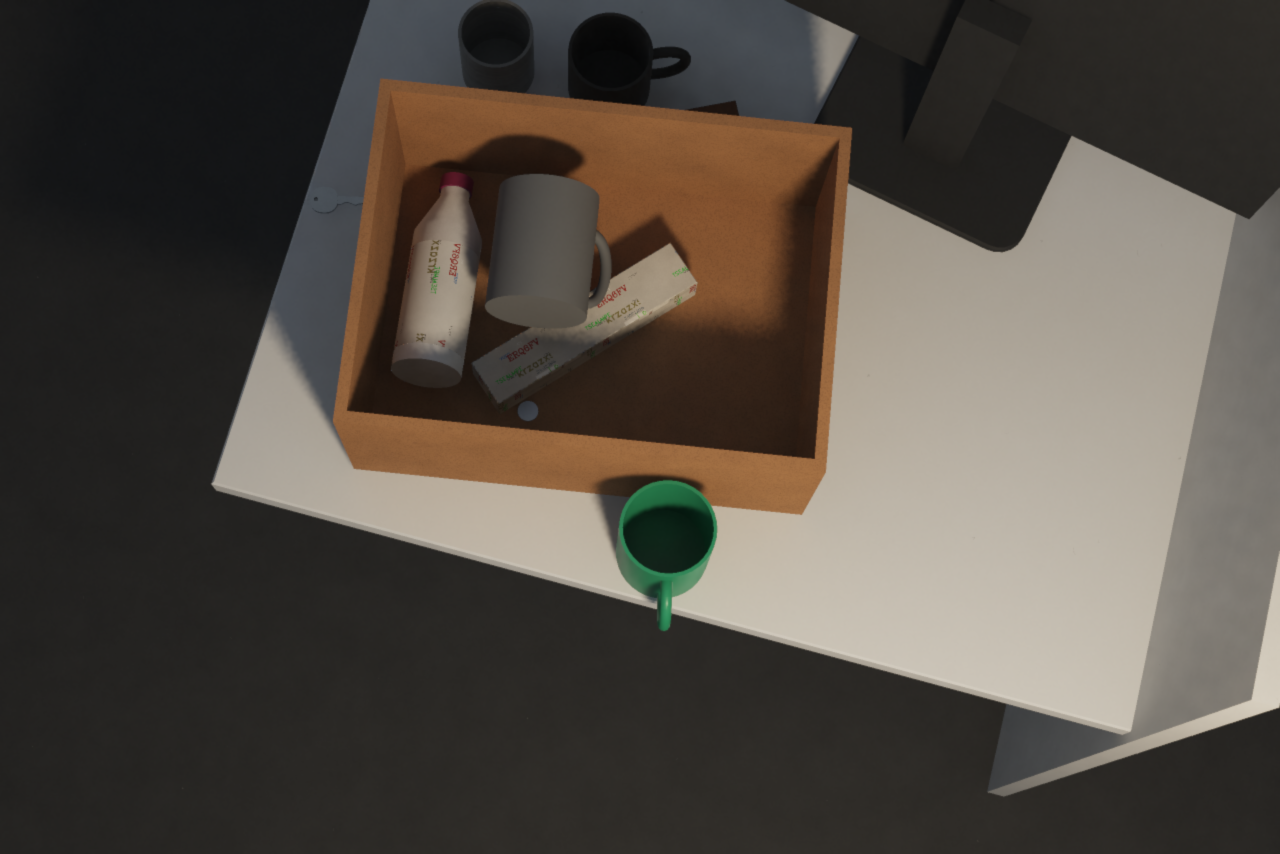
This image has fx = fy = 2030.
Input: Please determine how far apart the bottle near (x=439, y=290) and the mug near (x=617, y=60) are. In feet, please. Just the number.
Output: 1.0
Input: Distance of the monitor near (x=1065, y=74) from the lens? In feet, please. Just the number.
Output: 5.5
Input: Judging from the image, how far is the monitor near (x=1065, y=74) from the coin near (x=527, y=411)? In feet, please. Just the number.
Output: 1.8
Input: What is the depth value of the coin near (x=527, y=411)? In feet, please. Just the number.
Output: 5.9
Input: In this picture, how far from the camera is the mug near (x=617, y=60)? In feet, please. Just the number.
Output: 6.2
Input: How far away does the bottle near (x=439, y=290) sit from the point where this was shot? In feet, please. Just the number.
Output: 5.8
